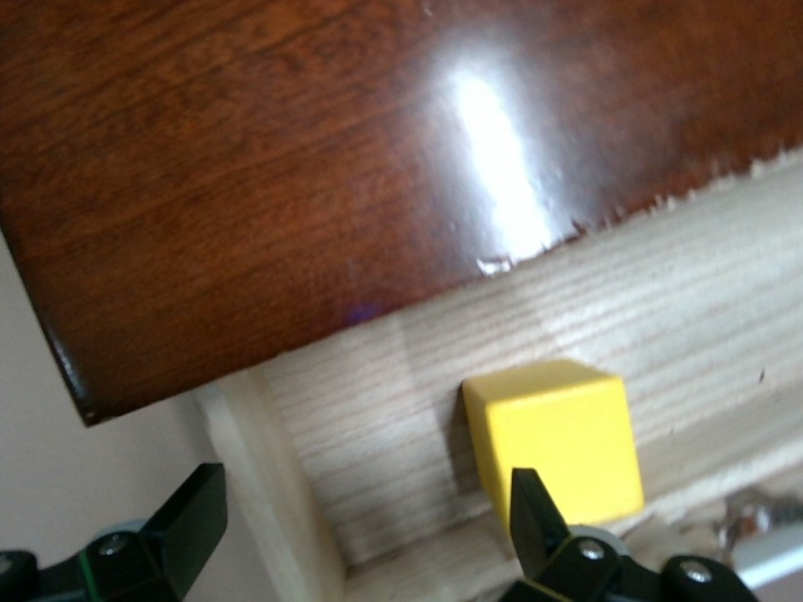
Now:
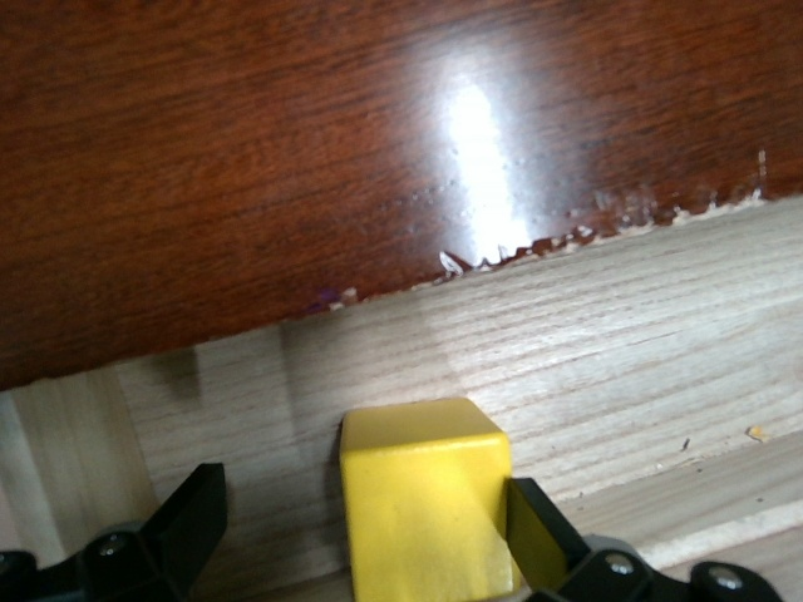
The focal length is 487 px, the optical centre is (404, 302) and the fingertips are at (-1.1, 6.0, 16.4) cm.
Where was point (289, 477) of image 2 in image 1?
[415, 441]
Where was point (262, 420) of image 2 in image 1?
[388, 395]
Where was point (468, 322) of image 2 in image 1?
[555, 289]
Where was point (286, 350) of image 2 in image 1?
[401, 332]
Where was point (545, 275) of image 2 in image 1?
[616, 241]
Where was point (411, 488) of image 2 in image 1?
[547, 428]
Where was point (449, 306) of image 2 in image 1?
[537, 277]
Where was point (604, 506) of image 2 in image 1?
[693, 438]
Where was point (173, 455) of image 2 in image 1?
[316, 433]
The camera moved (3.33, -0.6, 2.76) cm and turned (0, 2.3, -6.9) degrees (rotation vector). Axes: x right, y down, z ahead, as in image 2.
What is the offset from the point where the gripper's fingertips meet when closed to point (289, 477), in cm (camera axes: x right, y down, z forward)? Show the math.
Same point in image 1: (415, 441)
Lens distortion: small
Corrected for the turn = (415, 441) rotated by (0, -2.3, 6.9) degrees = (379, 440)
Disparity in x = 379 - 289 = 90 px
Pixels from centre = 379 - 404 = -25 px
Depth = (focal length * move right - pixels from centre * move ahead) / disparity = (487 * 3.33 - (-25) * 2.76) / 90 = (1621.71 - (-69)) / 90 = 1690.71 / 90 = 18.8 cm
Right of the camera = (x - centre x) * depth / focal length = (289 - 404) * 18.8 / 487 = -4.4 cm
Down from the camera = (y - centre y) * depth / focal length = (477 - 302) * 18.8 / 487 = 6.8 cm
Offset = (right, down, depth) - fingertips = (-4.4, 6.8, 18.8) - (-1.1, 6.0, 16.4) = (-3.3, 0.8, 2.4) cm
If I closed now, would that point be between the fingertips? no
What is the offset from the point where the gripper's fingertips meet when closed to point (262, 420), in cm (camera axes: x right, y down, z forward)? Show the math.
Same point in image 1: (388, 395)
Lens distortion: small
Corrected for the turn = (388, 395) rotated by (0, -2.3, 6.9) degrees = (357, 391)
Disparity in x = 357 - 262 = 95 px
Pixels from centre = 357 - 404 = -47 px
Depth = (focal length * move right - pixels from centre * move ahead) / disparity = (487 * 3.33 - (-47) * 2.76) / 95 = (1621.71 - (-129.72)) / 95 = 1751.43 / 95 = 18.4 cm
Right of the camera = (x - centre x) * depth / focal length = (262 - 404) * 18.4 / 487 = -5.4 cm
Down from the camera = (y - centre y) * depth / focal length = (420 - 302) * 18.4 / 487 = 4.5 cm
Offset = (right, down, depth) - fingertips = (-5.4, 4.5, 18.4) - (-1.1, 6.0, 16.4) = (-4.3, -1.5, 2.0) cm
If I closed now, would that point be between the fingertips? no
